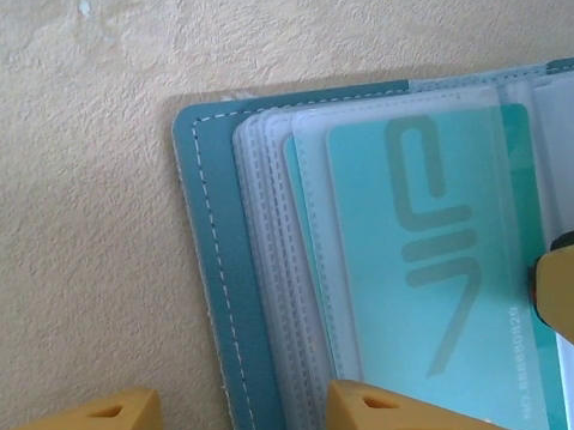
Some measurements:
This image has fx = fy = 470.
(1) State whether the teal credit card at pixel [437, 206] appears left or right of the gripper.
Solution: That's right.
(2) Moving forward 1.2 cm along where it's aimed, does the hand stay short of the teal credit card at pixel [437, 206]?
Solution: Yep
